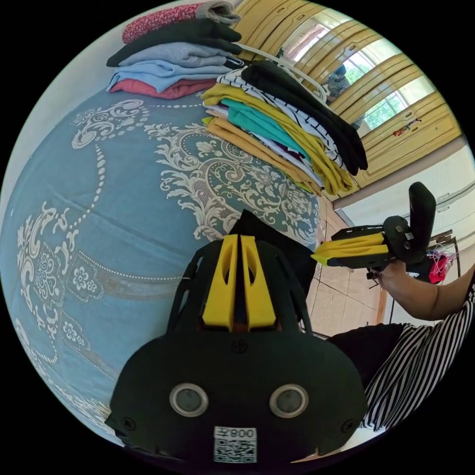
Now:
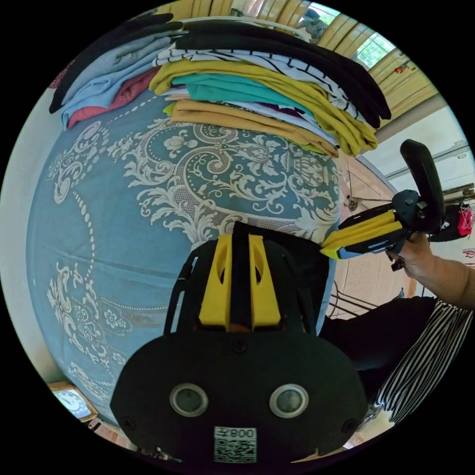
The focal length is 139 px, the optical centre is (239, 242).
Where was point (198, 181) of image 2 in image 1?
[216, 181]
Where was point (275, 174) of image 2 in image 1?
[273, 196]
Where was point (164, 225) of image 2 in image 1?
[178, 203]
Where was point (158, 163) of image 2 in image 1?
[187, 155]
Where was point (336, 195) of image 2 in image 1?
[315, 224]
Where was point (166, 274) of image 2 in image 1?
[165, 245]
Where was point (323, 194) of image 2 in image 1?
[306, 220]
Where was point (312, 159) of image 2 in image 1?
[301, 194]
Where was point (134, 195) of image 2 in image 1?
[159, 170]
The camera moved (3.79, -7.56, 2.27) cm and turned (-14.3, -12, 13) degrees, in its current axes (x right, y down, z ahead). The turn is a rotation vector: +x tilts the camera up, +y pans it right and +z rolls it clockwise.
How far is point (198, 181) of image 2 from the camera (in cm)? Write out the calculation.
Match in image 1: (216, 181)
Lens distortion: small
With the camera's turn undone = (216, 181) rotated by (14.3, 12, -13) degrees = (225, 141)
Parallax in y = 141 - 181 = -40 px
Pixels from centre = 141 - 242 = -101 px
Depth = (focal length × move down - pixels from centre × move ahead) / parallax = (139 × (-7.56) - (-101) × 2.27) / (-40) = (-1050.84 - (-229.27)) / (-40) = -821.57 / (-40) = 20.5 cm
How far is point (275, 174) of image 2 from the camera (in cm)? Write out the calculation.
Match in image 1: (273, 196)
Lens distortion: too large to triangulate
Depth ≈ 22.2 cm
